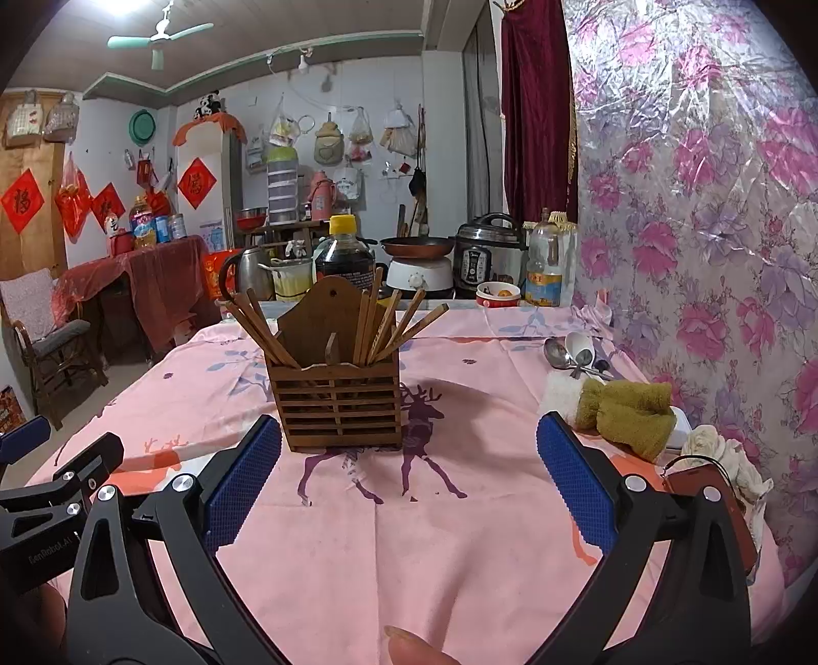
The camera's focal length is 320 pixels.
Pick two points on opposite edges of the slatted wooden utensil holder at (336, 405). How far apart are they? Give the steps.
Physical size: about 19.8 cm
Opposite edges: (328, 276), (337, 445)
Size in the image = sqrt((337 - 328)^2 + (445 - 276)^2) = 169 px
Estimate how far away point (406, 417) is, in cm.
41.3
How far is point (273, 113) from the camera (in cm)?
205.4
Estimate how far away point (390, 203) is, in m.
2.40
